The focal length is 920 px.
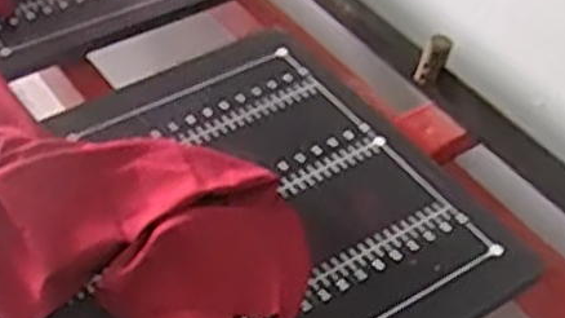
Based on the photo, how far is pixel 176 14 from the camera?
1.07 metres

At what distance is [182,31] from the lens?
1068mm

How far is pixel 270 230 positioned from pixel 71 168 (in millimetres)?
181

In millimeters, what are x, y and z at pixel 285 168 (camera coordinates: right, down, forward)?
(3, 9, 880)

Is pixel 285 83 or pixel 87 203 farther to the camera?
pixel 285 83

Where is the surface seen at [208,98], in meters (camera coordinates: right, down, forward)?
(-0.076, -0.061, 0.940)

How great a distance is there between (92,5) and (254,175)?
0.34 meters

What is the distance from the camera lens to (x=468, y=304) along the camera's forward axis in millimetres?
785

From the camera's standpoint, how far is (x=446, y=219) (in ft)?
2.80

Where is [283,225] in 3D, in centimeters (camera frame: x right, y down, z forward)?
(0.0, 5.9, 80.9)

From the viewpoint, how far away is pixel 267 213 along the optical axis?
810mm

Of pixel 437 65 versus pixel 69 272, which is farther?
pixel 437 65

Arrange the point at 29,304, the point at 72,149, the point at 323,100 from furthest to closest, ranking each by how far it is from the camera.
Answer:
the point at 323,100, the point at 72,149, the point at 29,304

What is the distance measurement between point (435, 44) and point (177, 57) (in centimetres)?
29.8

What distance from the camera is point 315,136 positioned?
91.4 centimetres

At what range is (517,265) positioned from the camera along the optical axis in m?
0.82

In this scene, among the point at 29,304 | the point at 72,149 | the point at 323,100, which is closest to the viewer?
the point at 29,304

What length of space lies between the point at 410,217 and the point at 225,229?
7.15 inches

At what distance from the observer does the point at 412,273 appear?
80.1cm

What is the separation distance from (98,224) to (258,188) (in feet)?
0.50

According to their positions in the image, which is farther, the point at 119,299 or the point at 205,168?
the point at 205,168

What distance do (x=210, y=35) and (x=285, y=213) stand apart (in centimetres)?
33.3

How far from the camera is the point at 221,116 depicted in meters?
0.92
